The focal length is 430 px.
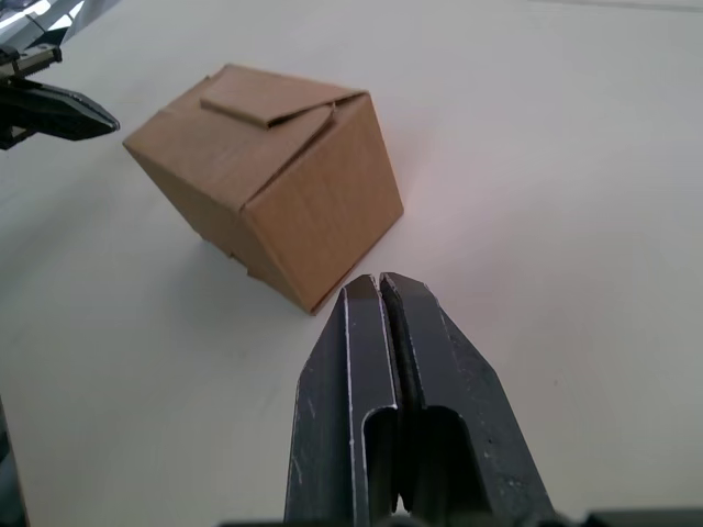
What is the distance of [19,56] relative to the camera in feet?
0.898

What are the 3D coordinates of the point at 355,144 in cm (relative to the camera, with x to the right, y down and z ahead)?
(0.1, -5.1, 18.8)

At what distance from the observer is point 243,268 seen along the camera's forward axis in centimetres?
25.3

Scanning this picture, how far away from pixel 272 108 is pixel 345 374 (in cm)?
15.7

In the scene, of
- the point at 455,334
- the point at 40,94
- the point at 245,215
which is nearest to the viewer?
the point at 455,334

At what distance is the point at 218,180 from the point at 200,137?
44 mm

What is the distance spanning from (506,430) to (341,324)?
31mm

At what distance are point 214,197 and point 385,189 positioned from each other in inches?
3.28

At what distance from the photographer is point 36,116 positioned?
0.272 metres

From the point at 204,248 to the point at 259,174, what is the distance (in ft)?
0.407

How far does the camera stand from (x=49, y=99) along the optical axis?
271 millimetres

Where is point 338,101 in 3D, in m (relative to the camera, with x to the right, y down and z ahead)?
(-0.006, -0.069, 0.186)

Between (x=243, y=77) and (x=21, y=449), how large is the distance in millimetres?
249

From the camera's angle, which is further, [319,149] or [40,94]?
[40,94]

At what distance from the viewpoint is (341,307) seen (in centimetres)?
7.8

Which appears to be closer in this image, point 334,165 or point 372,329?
point 372,329

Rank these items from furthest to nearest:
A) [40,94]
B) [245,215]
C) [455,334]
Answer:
1. [40,94]
2. [245,215]
3. [455,334]

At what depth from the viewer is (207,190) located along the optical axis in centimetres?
17.6

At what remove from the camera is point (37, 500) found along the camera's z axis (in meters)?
0.224

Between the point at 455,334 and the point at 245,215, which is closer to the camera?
the point at 455,334

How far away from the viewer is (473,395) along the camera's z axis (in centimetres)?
6.2

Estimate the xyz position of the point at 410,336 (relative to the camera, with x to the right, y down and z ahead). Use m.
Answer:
(0.009, 0.012, 0.069)

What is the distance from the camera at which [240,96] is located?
21.2cm
